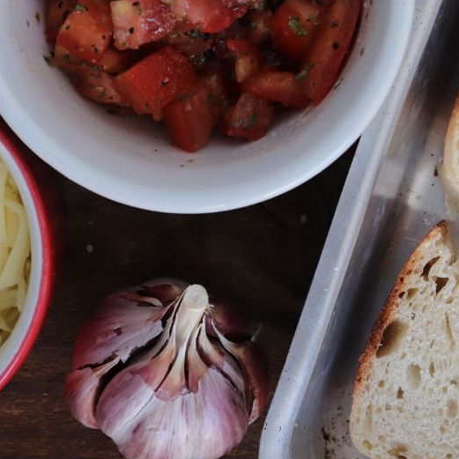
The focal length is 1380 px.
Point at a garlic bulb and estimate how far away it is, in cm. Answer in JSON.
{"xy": [167, 375], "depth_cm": 39.9}
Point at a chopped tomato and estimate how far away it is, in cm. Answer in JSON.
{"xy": [331, 45], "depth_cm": 36.4}
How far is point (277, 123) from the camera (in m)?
0.374
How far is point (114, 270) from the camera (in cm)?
43.1
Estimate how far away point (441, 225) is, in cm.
42.2
